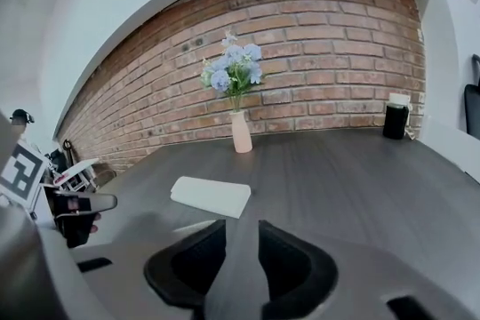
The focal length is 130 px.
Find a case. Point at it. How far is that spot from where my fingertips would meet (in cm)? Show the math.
Where the fingertips would meet: pixel (232, 217), depth ≈ 10.7 cm
Case: pixel (210, 196), depth ≈ 23.0 cm
Forward = object depth − fingertip depth = 23.0 − 10.7 = 12.3 cm
Right of the fingertips ≈ -4.8 cm
Down from the fingertips ≈ 2.1 cm
Total distance = √(forward² + right² + down²) = √(12.3² + (-4.8)² + 2.1²) = 13.4 cm
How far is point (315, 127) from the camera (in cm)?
51.1
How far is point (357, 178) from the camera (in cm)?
22.0
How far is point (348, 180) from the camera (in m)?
0.22
